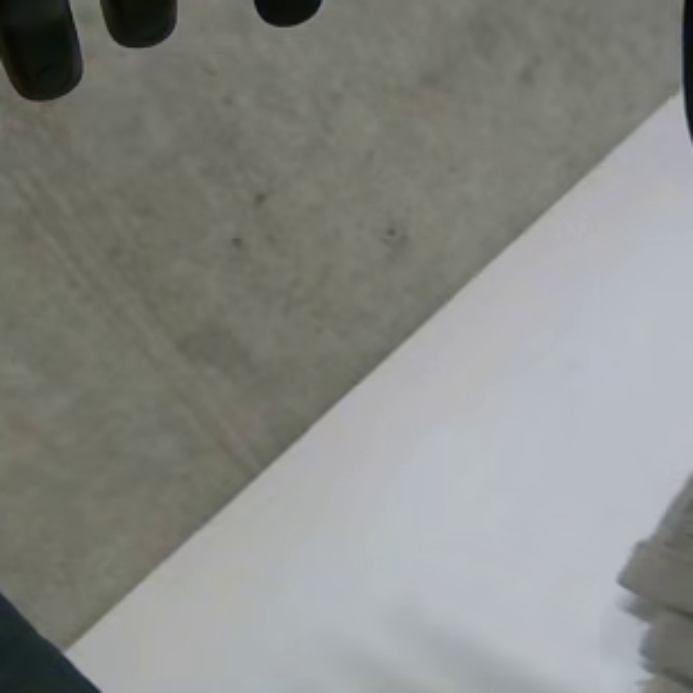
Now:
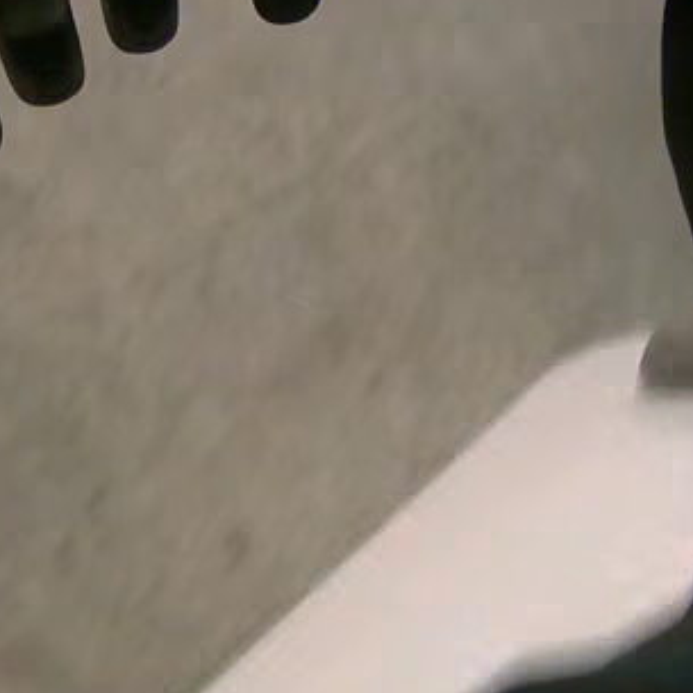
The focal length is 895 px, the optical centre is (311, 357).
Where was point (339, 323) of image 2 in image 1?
[489, 14]
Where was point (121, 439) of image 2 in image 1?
[279, 141]
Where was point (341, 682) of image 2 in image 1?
[500, 346]
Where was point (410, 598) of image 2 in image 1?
[566, 273]
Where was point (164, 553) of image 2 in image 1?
[327, 248]
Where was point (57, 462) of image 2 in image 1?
[221, 165]
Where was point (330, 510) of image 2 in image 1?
[485, 205]
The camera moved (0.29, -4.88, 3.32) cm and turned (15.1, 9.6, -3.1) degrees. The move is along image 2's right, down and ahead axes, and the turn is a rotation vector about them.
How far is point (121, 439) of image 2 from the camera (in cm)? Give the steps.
In image 1: (279, 141)
Lens distortion: small
Without the rotation = (279, 141) rotated by (-15.1, -9.6, 3.1) degrees = (134, 374)
Shift in y = 374 - 439 = -65 px
Pixels from centre = 374 - 357 = 17 px
Depth = (focal length * move down - pixels from centre * move ahead) / shift = (895 * (-4.88) - 17 * 3.32) / (-65) = (-4367.6 - 56.44) / (-65) = -4424.04 / (-65) = 68.1 cm
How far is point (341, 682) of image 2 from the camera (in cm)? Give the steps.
In image 1: (500, 346)
Lens distortion: small
Without the rotation = (500, 346) rotated by (-15.1, -9.6, 3.1) degrees = (344, 591)
Shift in y = 591 - 682 = -91 px
Pixels from centre = 591 - 357 = 234 px
Depth = (focal length * move down - pixels from centre * move ahead) / shift = (895 * (-4.88) - 234 * 3.32) / (-91) = (-4367.6 - 776.88) / (-91) = -5144.48 / (-91) = 56.5 cm
